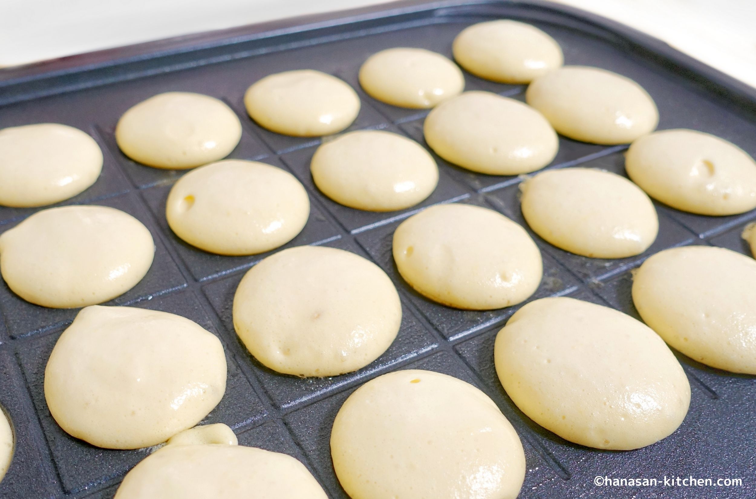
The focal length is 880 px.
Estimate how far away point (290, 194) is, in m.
0.252
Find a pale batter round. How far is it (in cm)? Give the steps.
Position in the image: (590, 373)
Opposite edges: (500, 333), (684, 416)
Size in pixels = sqrt((684 - 500)^2 + (416 - 333)^2) = 202 px
Actual size ≈ 4.8 cm
Depth = focal length * actual size / size in pixels = 880 * 4.8 / 202 = 20.9 cm
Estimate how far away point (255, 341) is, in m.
0.215
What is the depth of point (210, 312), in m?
0.227
